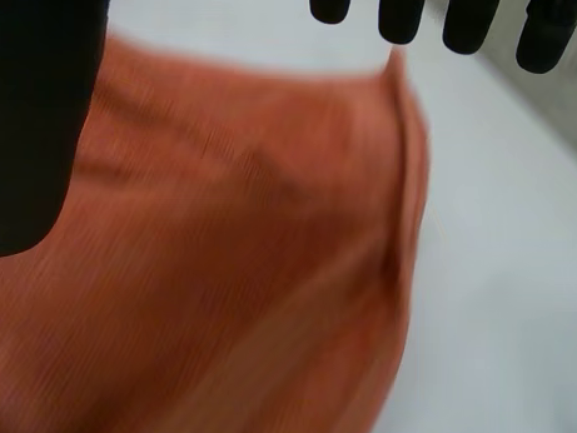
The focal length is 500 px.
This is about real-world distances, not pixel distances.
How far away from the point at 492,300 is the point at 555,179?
0.705ft

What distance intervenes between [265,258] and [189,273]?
0.042 m

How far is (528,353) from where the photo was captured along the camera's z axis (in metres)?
0.308

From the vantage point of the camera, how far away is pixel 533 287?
34.9 cm

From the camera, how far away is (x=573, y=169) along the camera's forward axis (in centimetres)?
51.6

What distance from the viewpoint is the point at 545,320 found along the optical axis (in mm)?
334

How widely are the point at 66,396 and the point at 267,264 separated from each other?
110mm

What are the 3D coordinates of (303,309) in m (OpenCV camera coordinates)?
(0.008, 0.048, 0.253)

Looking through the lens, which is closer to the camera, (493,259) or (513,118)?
(493,259)

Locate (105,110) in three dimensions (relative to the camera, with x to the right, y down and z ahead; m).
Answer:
(-0.100, -0.058, 0.273)

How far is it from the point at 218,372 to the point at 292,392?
36 mm

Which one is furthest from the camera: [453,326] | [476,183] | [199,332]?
[476,183]

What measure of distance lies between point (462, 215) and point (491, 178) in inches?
2.67

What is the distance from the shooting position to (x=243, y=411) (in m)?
0.215

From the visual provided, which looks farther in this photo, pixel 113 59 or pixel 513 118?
pixel 513 118

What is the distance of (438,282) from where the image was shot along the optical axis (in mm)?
306

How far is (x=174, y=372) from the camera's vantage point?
215 mm

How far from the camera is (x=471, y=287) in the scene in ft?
1.039

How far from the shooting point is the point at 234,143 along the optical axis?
293mm

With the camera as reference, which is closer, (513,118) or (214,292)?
(214,292)

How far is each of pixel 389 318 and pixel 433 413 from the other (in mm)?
54

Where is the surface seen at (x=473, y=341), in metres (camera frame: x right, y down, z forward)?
(0.112, 0.076, 0.294)

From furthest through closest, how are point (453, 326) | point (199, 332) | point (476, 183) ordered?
point (476, 183) > point (453, 326) > point (199, 332)
